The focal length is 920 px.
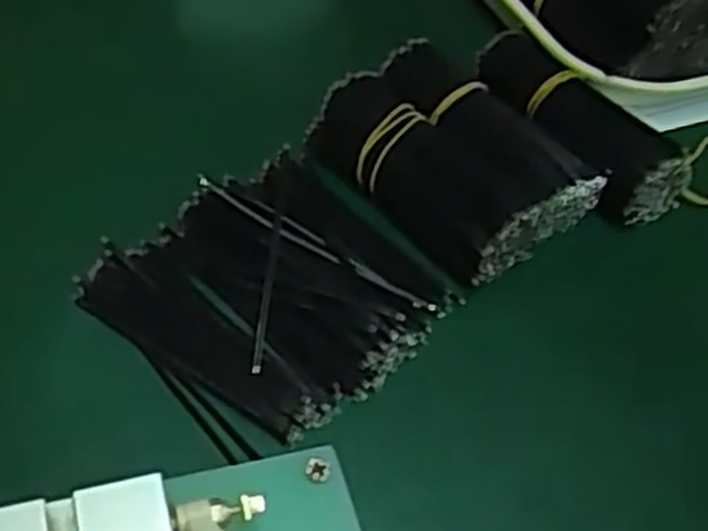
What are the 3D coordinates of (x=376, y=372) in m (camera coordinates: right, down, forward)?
(0.008, 0.037, 0.318)

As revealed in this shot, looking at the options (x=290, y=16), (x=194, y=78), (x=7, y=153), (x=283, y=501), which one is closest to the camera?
(x=283, y=501)

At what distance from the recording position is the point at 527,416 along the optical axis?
32.3cm

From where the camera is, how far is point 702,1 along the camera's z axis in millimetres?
413

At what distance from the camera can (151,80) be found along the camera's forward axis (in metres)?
0.641

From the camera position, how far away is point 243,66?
2.013 feet

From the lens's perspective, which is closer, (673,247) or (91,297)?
(91,297)

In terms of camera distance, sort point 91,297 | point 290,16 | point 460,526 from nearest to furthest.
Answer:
point 460,526 < point 91,297 < point 290,16

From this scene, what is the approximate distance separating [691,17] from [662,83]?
3.1 centimetres

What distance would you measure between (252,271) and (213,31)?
29.3 centimetres

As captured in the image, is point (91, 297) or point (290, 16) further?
point (290, 16)

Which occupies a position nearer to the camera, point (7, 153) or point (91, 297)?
point (91, 297)

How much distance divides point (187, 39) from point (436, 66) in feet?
0.805

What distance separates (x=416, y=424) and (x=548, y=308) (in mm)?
76

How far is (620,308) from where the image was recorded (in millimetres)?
358

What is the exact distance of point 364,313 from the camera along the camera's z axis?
0.325 meters

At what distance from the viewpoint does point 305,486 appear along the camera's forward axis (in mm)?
271

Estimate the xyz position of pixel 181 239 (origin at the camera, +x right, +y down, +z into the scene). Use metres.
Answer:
(-0.066, -0.010, 0.351)

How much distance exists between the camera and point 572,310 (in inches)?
13.98

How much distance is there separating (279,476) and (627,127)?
219mm

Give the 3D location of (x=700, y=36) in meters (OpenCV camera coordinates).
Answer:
(0.159, -0.105, 0.429)

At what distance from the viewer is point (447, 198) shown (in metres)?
0.374

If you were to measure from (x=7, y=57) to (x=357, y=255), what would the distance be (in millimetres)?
399
